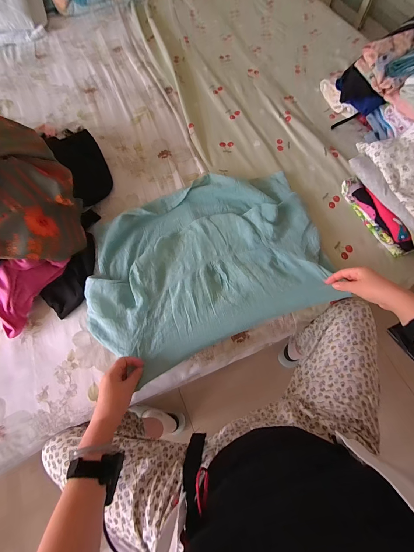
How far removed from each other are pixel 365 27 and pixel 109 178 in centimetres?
204.9

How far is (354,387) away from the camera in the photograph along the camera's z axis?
0.50m

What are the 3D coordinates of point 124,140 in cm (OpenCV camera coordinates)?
(-26.3, -43.4, 81.6)

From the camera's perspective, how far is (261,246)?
62.3 cm

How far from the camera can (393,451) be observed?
100.2cm

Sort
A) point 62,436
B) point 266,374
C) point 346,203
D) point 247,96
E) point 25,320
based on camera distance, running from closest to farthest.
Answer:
point 62,436, point 25,320, point 346,203, point 247,96, point 266,374

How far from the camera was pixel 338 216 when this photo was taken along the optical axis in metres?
0.68

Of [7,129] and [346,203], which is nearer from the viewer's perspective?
[7,129]

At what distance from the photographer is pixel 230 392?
1036mm

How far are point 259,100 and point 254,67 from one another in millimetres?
192

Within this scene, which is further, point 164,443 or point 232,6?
point 232,6

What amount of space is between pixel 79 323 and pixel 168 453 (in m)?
0.33

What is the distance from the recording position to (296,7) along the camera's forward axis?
3.664 ft

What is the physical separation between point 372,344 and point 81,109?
1123mm

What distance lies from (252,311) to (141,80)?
36.31 inches

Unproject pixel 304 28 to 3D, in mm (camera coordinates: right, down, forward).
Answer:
(405, -1025, 1056)

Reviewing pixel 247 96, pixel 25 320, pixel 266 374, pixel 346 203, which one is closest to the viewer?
pixel 25 320

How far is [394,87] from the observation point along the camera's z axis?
0.66 metres

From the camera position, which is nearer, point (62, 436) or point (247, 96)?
point (62, 436)

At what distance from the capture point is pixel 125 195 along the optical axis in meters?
0.73

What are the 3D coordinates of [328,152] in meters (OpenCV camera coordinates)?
(0.364, -0.371, 0.762)

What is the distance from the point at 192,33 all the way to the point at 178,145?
0.63m

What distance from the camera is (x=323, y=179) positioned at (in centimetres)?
73.3
